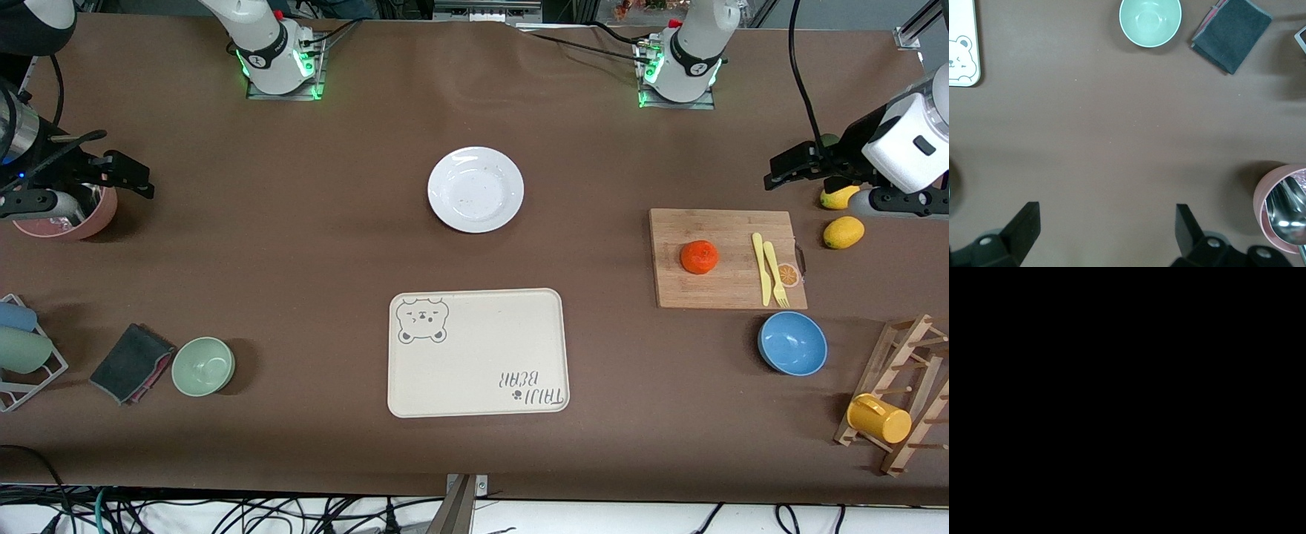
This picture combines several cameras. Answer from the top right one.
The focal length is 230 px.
**Question:** Which way should I jog the tool to line it up with the green bowl seen at <1149, 14>, left or right? Format: JSON
**Answer:** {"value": "right"}

**Question:** State the up/down offset of the green bowl seen at <1149, 14> from the gripper's pointing line in the gripper frame. Answer in centimeters. Format: JSON Positive means down.
**Answer:** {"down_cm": -25.5}

**Question:** How far does the TCP still need to travel forward to reach the level of the green bowl seen at <1149, 14> in centimeters? Format: JSON
**Answer:** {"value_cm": 35.5}

